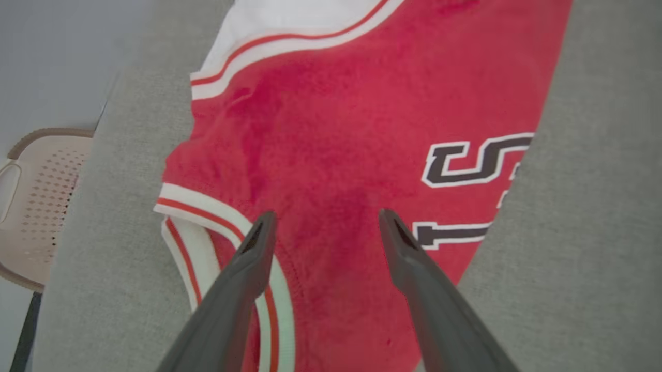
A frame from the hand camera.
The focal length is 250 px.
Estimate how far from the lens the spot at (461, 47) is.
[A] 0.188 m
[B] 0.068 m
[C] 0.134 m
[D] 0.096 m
A

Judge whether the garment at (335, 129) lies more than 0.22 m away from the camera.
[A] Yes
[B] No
B

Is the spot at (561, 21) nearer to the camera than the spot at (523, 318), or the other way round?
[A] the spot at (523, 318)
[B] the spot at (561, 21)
A

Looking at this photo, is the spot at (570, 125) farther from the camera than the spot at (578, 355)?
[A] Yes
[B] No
A

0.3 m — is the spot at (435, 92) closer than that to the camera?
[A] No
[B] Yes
B

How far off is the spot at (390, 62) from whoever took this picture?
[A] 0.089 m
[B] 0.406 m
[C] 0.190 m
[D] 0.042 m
C

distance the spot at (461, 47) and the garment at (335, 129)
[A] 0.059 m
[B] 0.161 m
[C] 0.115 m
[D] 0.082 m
C

